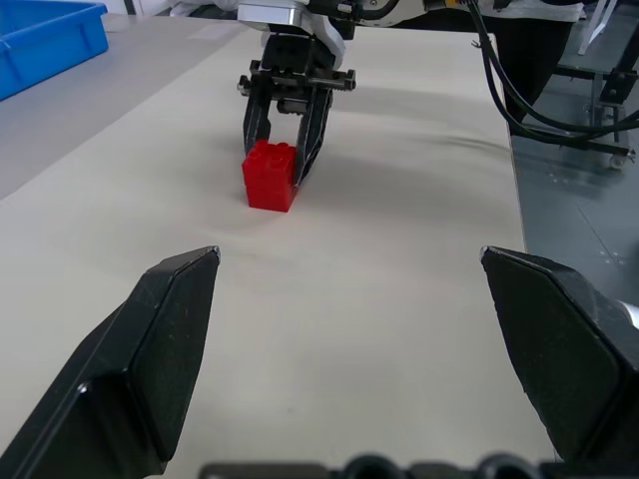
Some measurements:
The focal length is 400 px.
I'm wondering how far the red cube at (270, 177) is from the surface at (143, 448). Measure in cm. Roughly 21.9 centimeters
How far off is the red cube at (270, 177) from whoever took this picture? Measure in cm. Roughly 27.1 centimeters
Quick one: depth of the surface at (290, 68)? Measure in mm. Roughly 278 millimeters
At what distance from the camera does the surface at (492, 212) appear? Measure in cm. Roughly 28.6 centimeters
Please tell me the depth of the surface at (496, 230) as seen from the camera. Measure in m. Roughly 0.270 meters
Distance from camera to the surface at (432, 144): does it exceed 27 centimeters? Yes
